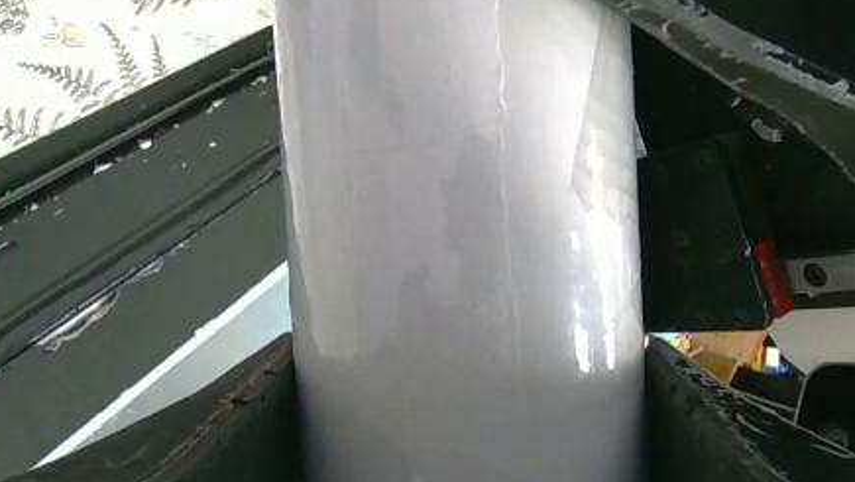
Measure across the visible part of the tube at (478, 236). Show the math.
Real size ≈ 5.4 cm
Edge pixels: (290, 247), (635, 227)
Size in pixels = √((635 - 290)² + (247 - 227)²) = 346 px
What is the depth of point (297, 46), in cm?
11.5
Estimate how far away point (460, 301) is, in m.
0.11
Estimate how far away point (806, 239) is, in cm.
18.8
